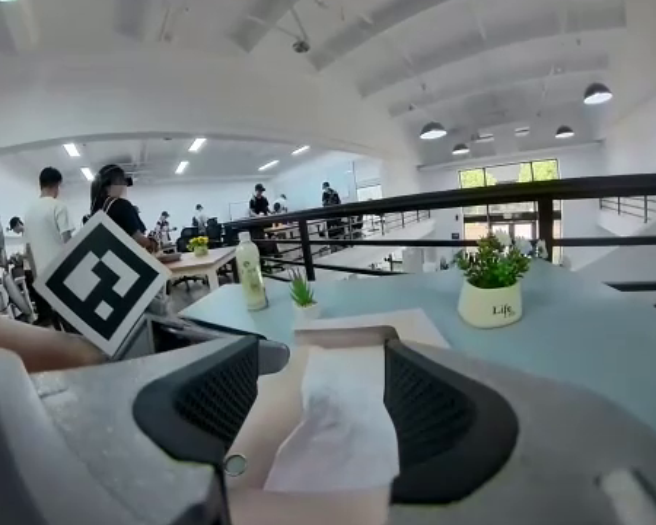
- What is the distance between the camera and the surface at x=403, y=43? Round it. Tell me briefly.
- Around 2.6 m.
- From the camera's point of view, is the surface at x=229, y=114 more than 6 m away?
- no
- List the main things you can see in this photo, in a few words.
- Gripper, table, potted plants, bottle, white paper, square marker, railing, people, lamps.
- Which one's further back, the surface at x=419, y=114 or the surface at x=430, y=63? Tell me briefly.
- the surface at x=419, y=114
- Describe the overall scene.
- A gripper is held over a light blue table in a bright, white-walled building with a high ceiling and hanging lamps. Past the table there is a dark railing, and several people are standing around other tables on the left. Large windows on the right show greenery outside.
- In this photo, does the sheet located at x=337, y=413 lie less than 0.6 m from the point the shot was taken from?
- yes
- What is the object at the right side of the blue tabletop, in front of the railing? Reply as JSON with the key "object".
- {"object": "potted plant"}
